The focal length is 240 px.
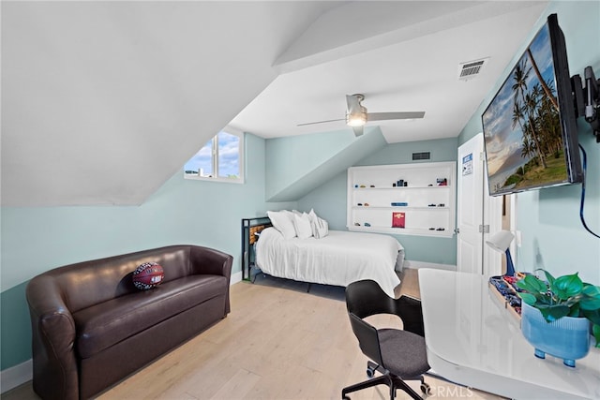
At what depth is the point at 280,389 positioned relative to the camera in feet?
5.59

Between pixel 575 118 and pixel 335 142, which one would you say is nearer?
pixel 575 118

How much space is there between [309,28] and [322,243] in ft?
8.59

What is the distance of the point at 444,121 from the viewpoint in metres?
3.49

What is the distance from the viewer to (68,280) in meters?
1.87

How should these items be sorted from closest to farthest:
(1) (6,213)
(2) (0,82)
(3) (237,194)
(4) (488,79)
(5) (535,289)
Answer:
1. (5) (535,289)
2. (2) (0,82)
3. (1) (6,213)
4. (4) (488,79)
5. (3) (237,194)

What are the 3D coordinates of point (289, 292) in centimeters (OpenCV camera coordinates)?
(-15, 133, 347)

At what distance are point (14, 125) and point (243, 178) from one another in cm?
287

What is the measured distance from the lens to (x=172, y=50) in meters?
1.32

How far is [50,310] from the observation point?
1.40m

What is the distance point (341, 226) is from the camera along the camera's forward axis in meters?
5.23

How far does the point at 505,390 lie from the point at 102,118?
2.22 meters

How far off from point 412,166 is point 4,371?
18.0ft

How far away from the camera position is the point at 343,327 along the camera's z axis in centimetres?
252

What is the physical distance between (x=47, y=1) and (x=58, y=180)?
1323mm

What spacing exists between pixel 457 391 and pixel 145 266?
2.62 meters

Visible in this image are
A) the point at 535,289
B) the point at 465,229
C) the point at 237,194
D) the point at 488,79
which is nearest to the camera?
the point at 535,289

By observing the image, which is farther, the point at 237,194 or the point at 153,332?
the point at 237,194

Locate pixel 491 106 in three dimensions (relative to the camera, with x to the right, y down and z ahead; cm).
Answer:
(129, -63, 163)

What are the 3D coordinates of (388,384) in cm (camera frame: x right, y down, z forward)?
(55, 114, 149)

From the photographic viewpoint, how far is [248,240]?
398 cm

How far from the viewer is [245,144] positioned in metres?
4.12

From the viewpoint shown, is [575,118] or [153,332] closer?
[575,118]
